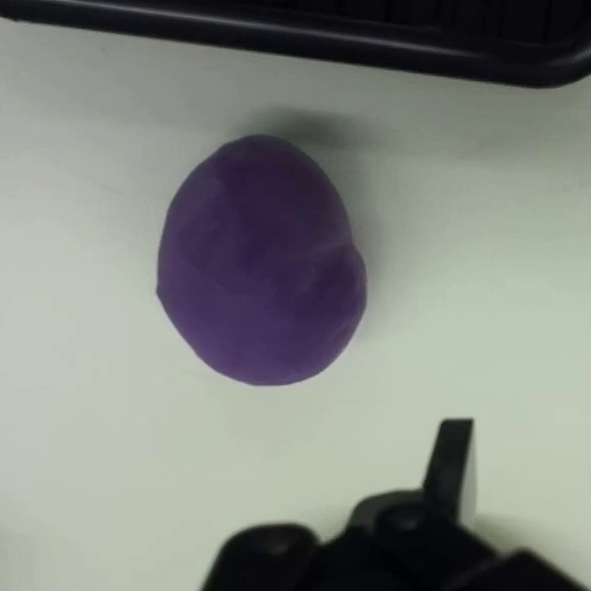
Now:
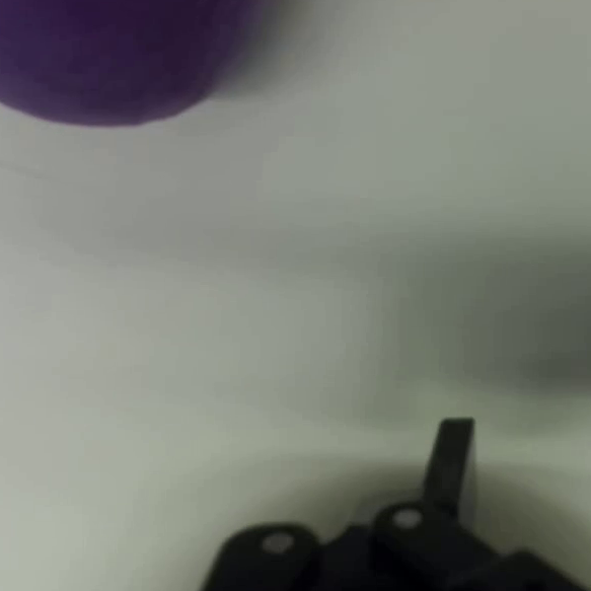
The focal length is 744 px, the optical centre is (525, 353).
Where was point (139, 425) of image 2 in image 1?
[262, 514]
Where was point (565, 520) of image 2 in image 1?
hidden
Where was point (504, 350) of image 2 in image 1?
hidden
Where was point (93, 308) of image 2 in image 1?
[243, 452]
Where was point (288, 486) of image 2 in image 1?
hidden
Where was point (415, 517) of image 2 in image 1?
on the gripper
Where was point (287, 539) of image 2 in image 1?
on the gripper
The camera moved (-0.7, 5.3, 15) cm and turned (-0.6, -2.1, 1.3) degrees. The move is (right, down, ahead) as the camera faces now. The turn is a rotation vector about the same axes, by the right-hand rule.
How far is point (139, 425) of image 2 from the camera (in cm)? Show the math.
Same point in image 1: (262, 514)
Lens distortion: small
With the camera's turn undone = (262, 514) rotated by (0.6, 2.1, -1.3) degrees = (296, 510)
Parallax in x = 296 − 139 = 157 px
Pixels from centre = 296 − 525 = -229 px
Depth = (focal length × move right − pixels from centre × move ahead) ÷ parallax = (744 × (-0.7) − (-229) × 15) ÷ 157 = (-520.8 − (-3435)) ÷ 157 = 2914.2 ÷ 157 = 18.6 cm
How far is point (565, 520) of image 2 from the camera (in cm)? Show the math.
Same point in image 1: hidden, so can't triangulate
Depth by eye ≈ 19.6 cm
